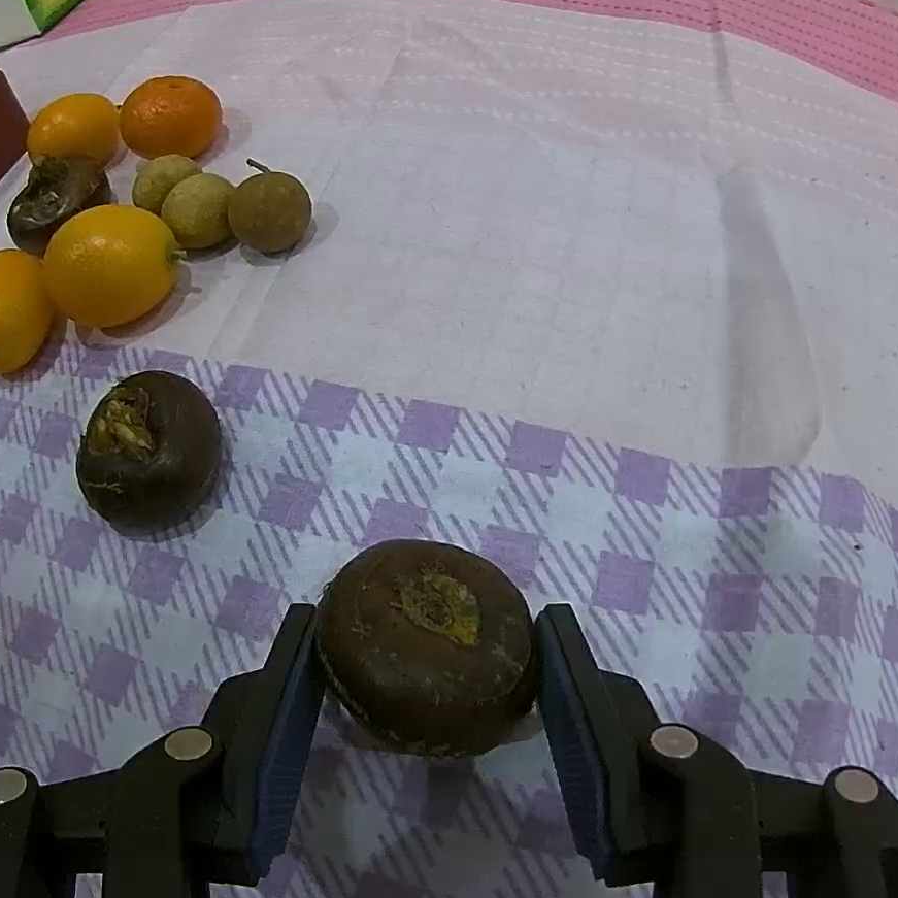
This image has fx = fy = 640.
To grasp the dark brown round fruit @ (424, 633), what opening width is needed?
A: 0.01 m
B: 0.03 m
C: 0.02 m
B
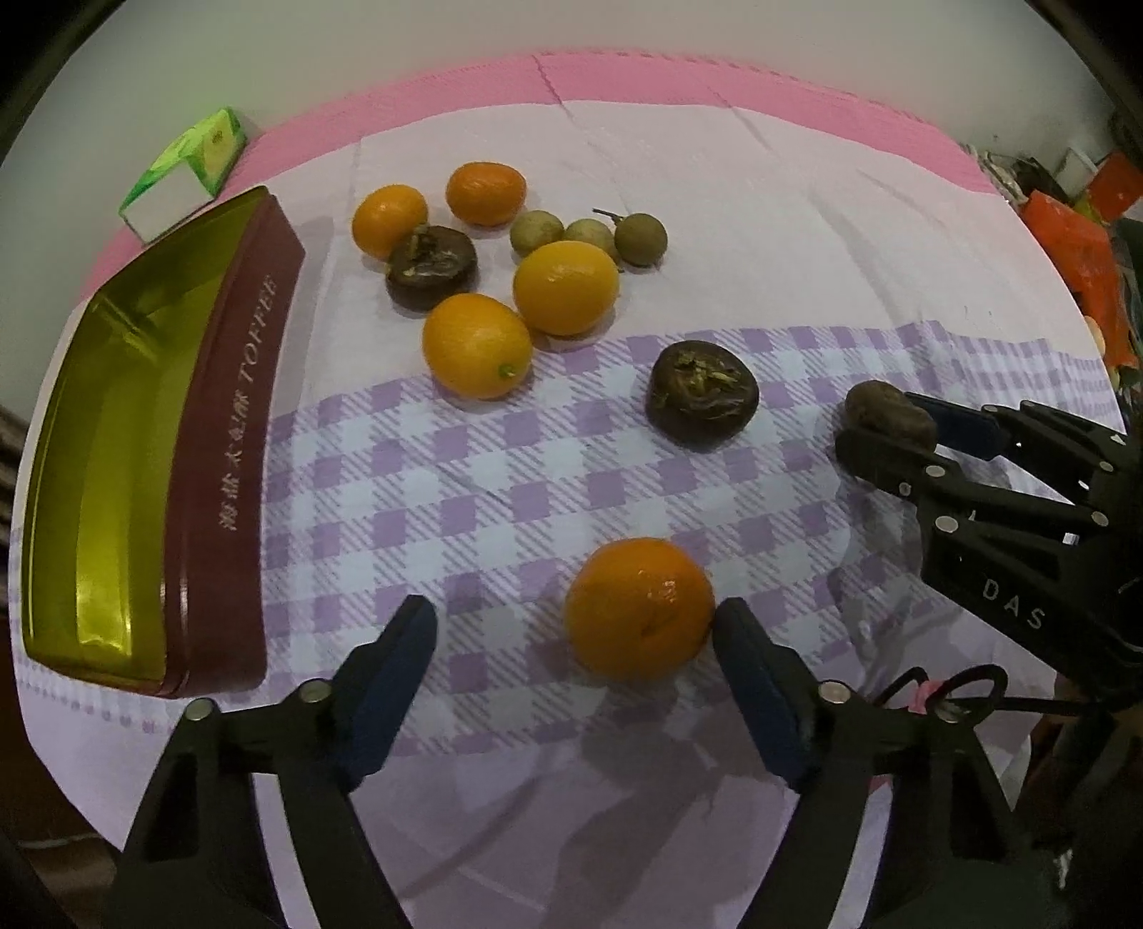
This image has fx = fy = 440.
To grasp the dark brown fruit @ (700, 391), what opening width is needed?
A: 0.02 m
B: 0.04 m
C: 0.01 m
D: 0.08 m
B
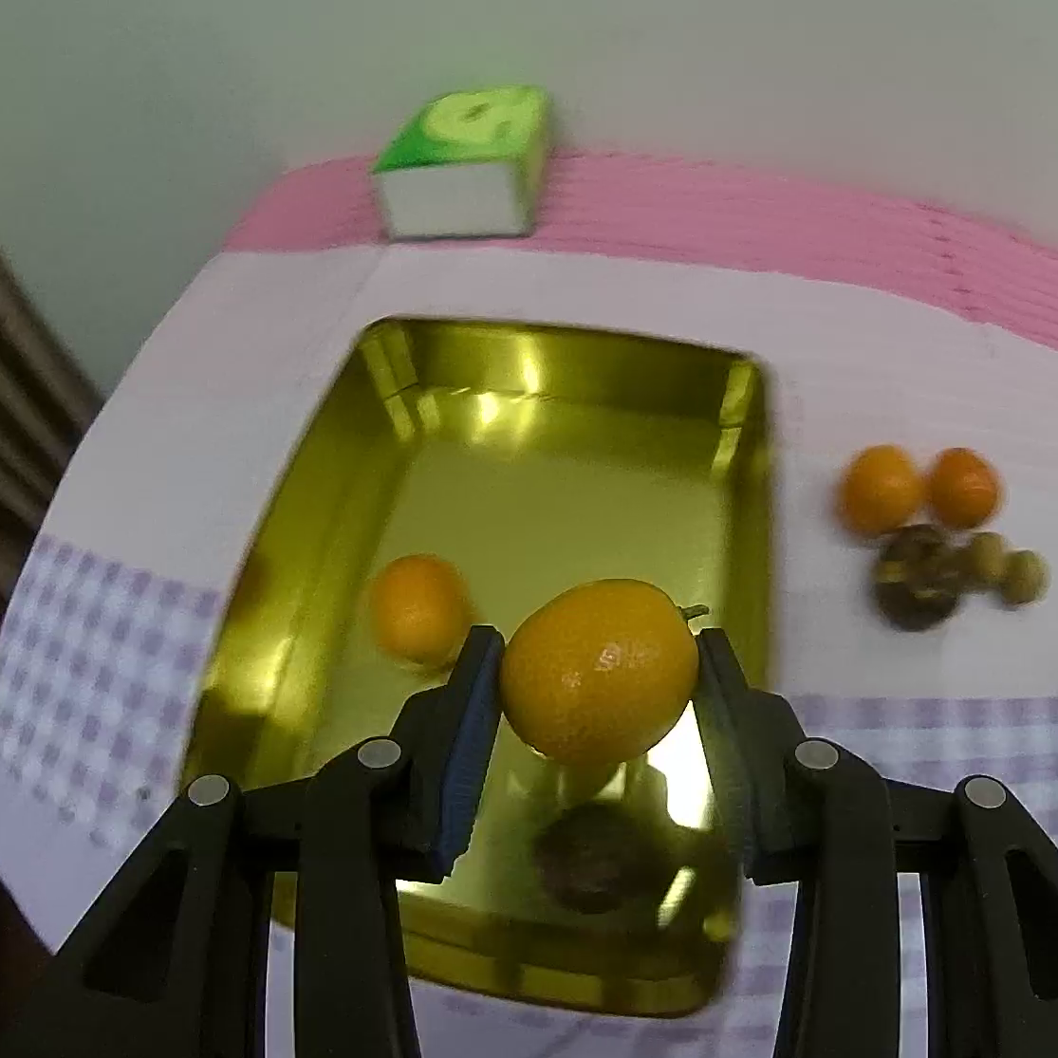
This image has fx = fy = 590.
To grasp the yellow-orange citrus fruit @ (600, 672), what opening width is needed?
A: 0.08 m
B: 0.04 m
B
